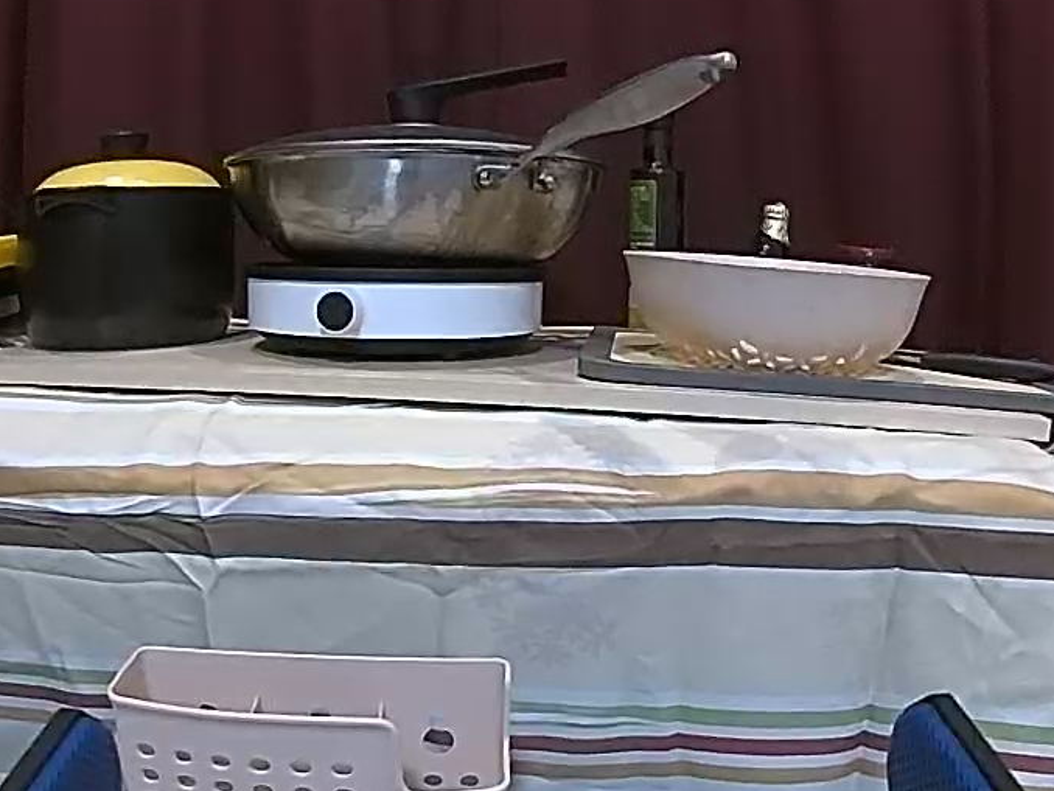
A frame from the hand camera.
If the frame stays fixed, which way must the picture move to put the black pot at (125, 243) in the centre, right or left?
Right
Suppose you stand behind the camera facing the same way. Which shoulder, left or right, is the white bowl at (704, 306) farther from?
Left
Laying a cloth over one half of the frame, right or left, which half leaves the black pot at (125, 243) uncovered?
Right
